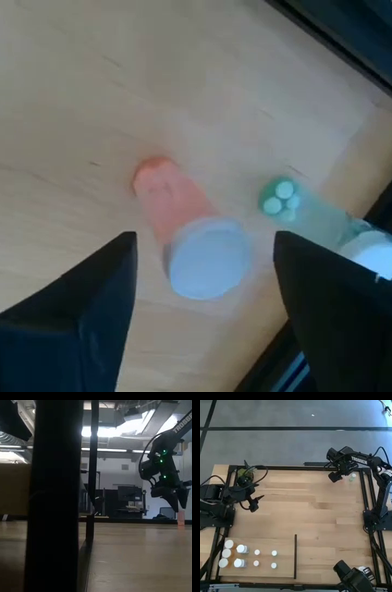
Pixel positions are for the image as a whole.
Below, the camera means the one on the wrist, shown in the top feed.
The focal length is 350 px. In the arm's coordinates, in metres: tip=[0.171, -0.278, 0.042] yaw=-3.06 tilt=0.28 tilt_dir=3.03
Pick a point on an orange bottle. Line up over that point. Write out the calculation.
Orange bottle: at (187, 222)
Where the gripper would land: (204, 251)
Error right in the picture: about -0.006 m
Error up in the picture: about 0.012 m
Picture right, in the arm's axes = (cos(yaw), sin(yaw)) = (cos(-3.06), sin(-3.06)) = (-0.997, -0.082)
Picture up, in the arm's axes = (-sin(yaw), cos(yaw)) = (0.082, -0.997)
Move = error right * picture right + error up * picture up = -0.006 * (-0.997, -0.082) + 0.012 * (0.082, -0.997) = (0.007, -0.011) m
New position = tip + move = (0.171, -0.278) + (0.007, -0.011) = (0.178, -0.289) m
Distance to move = sqrt(0.007^2 + (-0.011)^2) = 0.013 m
Already lined up (within 0.02 m)? 0.013 < 0.02, so yes
